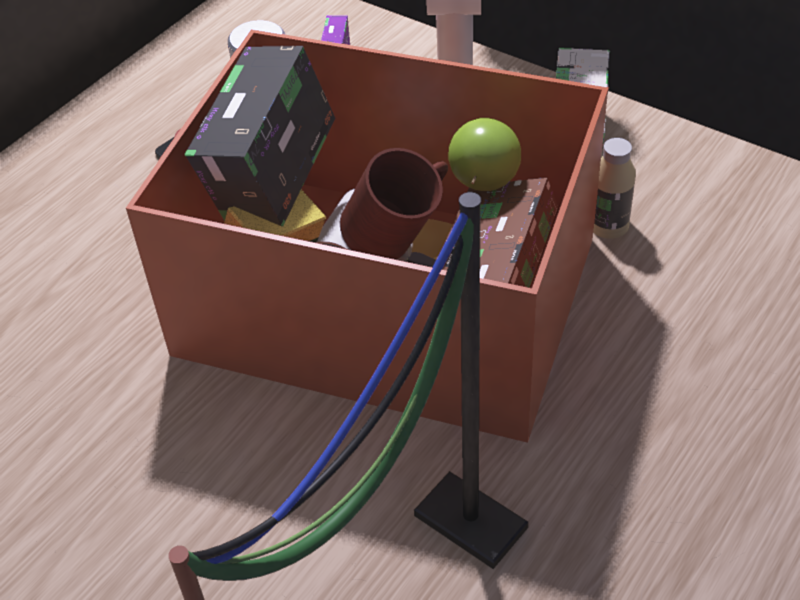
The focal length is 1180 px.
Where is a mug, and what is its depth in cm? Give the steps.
Position in the image: (400, 193)
Endpoints: (357, 184), (425, 221)
Apparent span = sqrt((425 - 357)^2 + (221 - 184)^2) = 77 px
Physical span: about 7.7 cm
Depth = focal length * physical span / apparent span = 1180 * 7.7 / 77 = 118.0 cm
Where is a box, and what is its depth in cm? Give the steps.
Position in the image: (262, 133)
Endpoints: (221, 215), (303, 47)
Apparent span = sqrt((303 - 221)^2 + (215 - 47)^2) = 187 px
Physical span: about 18.8 cm
Depth = focal length * physical span / apparent span = 1180 * 18.8 / 187 = 118.6 cm
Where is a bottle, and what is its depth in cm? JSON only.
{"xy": [615, 190], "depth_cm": 132.1}
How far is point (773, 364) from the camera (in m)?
1.24
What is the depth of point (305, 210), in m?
1.21
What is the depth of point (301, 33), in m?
1.68
